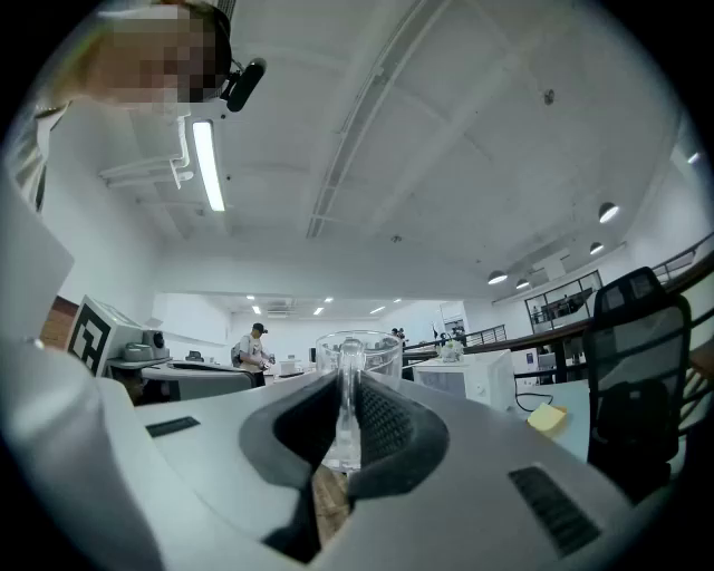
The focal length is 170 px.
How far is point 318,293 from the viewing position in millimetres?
3079

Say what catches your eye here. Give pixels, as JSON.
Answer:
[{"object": "cup", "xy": [358, 355]}]

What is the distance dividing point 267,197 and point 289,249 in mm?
1043

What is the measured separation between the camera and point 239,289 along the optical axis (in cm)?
260.3

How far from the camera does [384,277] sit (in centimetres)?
362.9

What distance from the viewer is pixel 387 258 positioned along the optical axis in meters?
3.77

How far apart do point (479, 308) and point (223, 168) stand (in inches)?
288.15

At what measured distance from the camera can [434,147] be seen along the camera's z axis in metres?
1.89

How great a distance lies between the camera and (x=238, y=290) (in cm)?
258.8

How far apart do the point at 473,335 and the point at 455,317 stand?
2.668 feet

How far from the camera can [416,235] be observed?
3706mm

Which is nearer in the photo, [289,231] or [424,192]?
[424,192]

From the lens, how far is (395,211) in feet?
9.95

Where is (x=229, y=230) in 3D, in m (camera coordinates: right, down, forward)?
(-2.388, -1.034, 2.645)

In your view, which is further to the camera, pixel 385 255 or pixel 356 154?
pixel 385 255

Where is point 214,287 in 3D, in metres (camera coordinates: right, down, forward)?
(-2.483, 0.035, 2.446)

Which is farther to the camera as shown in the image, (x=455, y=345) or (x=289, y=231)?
(x=289, y=231)

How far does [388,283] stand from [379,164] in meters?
2.31
